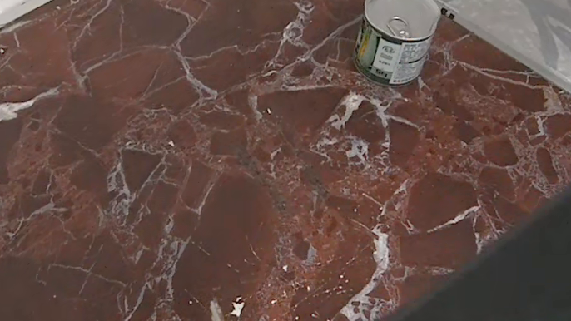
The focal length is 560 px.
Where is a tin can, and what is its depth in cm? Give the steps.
Location: (403, 13)
Endpoints: (362, 26), (430, 43)
Span in pixels = sqrt((430 - 362)^2 + (43 - 26)^2) = 70 px
Actual span: about 6.8 cm
Depth = focal length * actual span / span in pixels = 560 * 6.8 / 70 = 54.4 cm
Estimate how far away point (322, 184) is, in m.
0.515
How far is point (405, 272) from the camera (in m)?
0.470
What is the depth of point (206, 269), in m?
0.465
